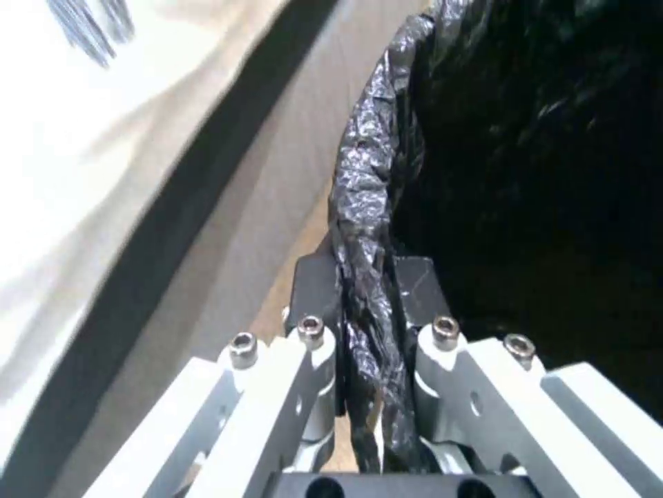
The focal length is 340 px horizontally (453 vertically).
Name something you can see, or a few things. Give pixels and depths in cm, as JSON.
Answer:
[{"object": "black bag", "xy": [366, 207], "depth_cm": 10.5}]

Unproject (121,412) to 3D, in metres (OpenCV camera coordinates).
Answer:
(-0.185, 0.105, 0.292)

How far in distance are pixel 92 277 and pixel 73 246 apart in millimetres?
26

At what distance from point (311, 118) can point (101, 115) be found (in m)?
0.325

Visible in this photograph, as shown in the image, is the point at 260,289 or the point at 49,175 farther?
the point at 260,289

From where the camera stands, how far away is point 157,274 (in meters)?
0.285

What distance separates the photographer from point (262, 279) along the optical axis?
451 millimetres

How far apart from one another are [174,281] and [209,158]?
9.0 cm

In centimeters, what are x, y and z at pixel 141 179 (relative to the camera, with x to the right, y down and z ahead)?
(-13.3, -3.8, 23.3)

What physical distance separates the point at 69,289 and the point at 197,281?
138 mm

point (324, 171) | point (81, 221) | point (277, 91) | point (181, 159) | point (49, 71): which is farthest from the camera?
point (324, 171)

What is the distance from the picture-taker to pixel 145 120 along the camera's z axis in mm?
217

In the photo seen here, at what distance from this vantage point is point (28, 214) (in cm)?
17.1

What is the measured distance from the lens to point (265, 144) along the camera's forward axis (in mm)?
397

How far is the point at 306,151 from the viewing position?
1.612 feet

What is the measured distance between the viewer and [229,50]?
287 millimetres

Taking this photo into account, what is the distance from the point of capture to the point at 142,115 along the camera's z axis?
21.4 cm

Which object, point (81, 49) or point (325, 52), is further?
point (325, 52)
